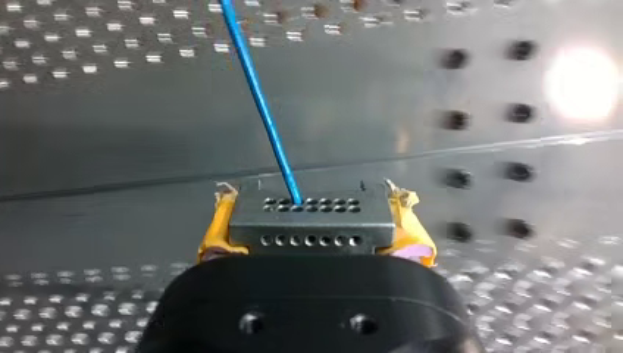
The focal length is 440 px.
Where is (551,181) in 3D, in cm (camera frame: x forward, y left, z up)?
(22.4, -12.3, 0.0)

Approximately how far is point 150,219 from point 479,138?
0.635 feet

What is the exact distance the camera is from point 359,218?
0.113 m

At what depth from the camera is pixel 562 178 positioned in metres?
0.223

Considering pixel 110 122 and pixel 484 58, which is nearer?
pixel 484 58

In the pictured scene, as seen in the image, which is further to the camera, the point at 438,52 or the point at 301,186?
the point at 301,186

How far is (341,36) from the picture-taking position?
22.5 cm

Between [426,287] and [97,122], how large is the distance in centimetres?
23.7

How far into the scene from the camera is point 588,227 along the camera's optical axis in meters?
0.227

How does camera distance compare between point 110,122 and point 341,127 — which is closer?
point 341,127

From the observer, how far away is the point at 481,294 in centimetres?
24.5

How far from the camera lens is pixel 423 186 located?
0.236 m

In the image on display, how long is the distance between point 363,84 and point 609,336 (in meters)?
0.190

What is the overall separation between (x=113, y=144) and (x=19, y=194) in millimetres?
77

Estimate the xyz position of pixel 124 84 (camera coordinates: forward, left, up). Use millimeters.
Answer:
(250, 106, 55)

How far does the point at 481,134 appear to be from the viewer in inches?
8.85

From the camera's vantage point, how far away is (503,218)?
0.233m
